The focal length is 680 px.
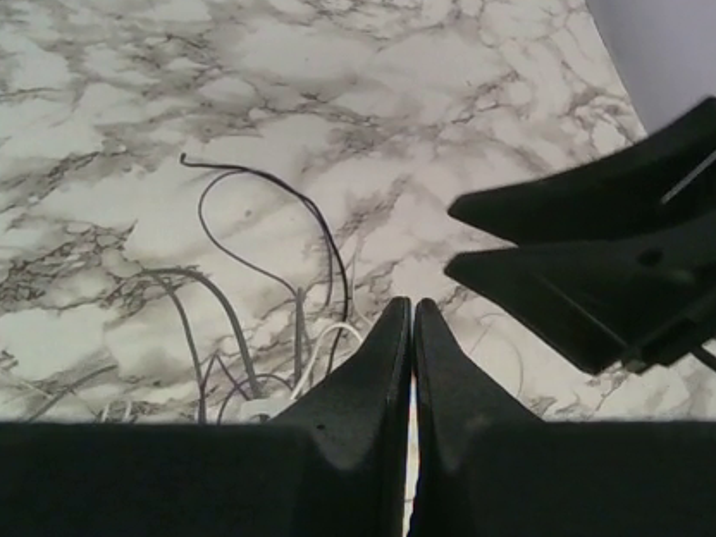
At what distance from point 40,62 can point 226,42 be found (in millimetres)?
136

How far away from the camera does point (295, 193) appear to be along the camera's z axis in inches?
20.24

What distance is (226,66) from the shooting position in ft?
1.714

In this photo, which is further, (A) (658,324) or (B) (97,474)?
(A) (658,324)

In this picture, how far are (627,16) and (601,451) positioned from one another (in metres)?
0.940

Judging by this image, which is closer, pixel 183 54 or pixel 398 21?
pixel 183 54

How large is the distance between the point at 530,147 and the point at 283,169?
27.6 cm

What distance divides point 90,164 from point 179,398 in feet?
0.532

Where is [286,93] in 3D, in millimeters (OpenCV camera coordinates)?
(-57, -141, 541)

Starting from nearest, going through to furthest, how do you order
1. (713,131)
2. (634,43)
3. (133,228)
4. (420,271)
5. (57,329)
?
1. (713,131)
2. (57,329)
3. (133,228)
4. (420,271)
5. (634,43)

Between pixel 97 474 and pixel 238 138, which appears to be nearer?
pixel 97 474

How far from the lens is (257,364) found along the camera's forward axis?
462 mm

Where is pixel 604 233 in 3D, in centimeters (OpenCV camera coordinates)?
(11.1, -1.6, 29.4)

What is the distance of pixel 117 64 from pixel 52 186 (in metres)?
0.105

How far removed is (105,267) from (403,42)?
0.346m

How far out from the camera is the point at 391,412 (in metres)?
0.087

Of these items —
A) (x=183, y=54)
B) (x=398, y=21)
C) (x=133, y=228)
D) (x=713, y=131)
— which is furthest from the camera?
(x=398, y=21)

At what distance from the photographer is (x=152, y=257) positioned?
452mm

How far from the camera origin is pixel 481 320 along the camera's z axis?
56.1cm

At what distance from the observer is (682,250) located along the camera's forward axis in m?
0.235

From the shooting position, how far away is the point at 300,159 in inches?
20.80

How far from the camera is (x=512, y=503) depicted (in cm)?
3.2

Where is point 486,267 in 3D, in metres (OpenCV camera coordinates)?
(0.053, 0.000, 0.274)
